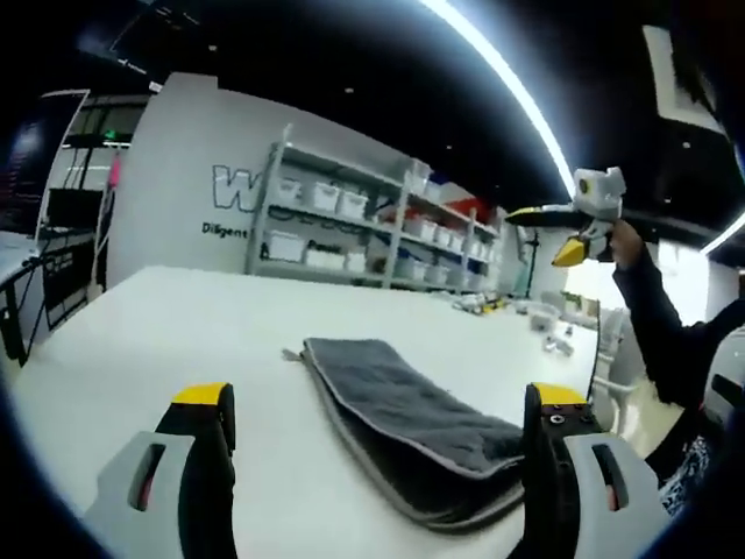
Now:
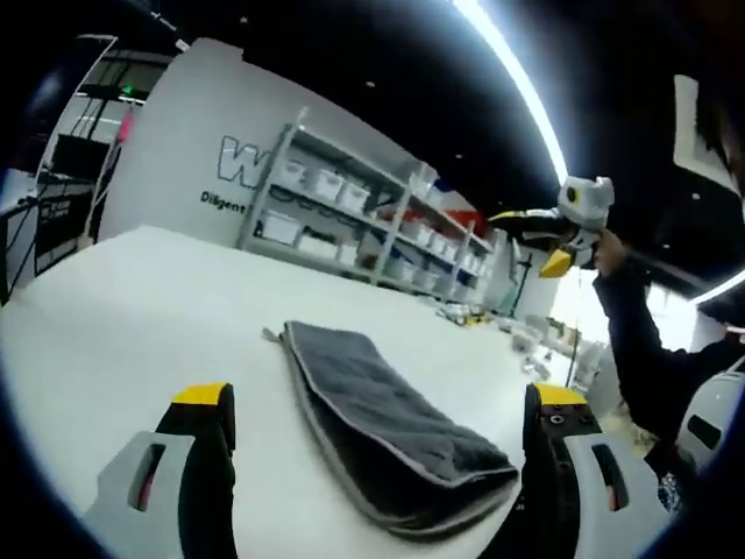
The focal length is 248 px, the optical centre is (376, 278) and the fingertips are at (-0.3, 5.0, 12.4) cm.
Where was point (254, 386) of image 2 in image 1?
[279, 406]
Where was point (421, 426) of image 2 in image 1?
[449, 422]
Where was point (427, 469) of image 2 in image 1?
[457, 463]
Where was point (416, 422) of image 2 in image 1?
[443, 419]
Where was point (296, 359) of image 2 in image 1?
[319, 375]
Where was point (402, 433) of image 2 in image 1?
[429, 432]
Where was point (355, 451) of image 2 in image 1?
[387, 456]
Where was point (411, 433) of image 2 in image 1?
[439, 430]
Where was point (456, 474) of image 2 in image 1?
[488, 464]
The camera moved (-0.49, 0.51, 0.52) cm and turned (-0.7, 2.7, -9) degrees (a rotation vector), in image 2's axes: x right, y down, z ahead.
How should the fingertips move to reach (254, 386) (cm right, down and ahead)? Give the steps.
Match in image 1: (279, 406)
Lens distortion: too large to triangulate
Estimated depth ≈ 24.1 cm
Right of the camera ≈ -14.1 cm
Down from the camera ≈ 12.4 cm
From the fingertips = (right, down, depth) - fingertips = (-14.1, 12.4, 24.1) - (-0.3, 5.0, 12.4) = (-13.8, 7.4, 11.7) cm
Is that point where the fingertips would close? no
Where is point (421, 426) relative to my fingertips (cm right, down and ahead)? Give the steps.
Match in image 1: (449, 422)
Lens distortion: too large to triangulate
Estimated depth ≈ 22.0 cm
Right of the camera ≈ 4.7 cm
Down from the camera ≈ 15.3 cm
From the fingertips = (right, down, depth) - fingertips = (4.7, 15.3, 22.0) - (-0.3, 5.0, 12.4) = (5.0, 10.3, 9.6) cm
Is that point where the fingertips would close? no
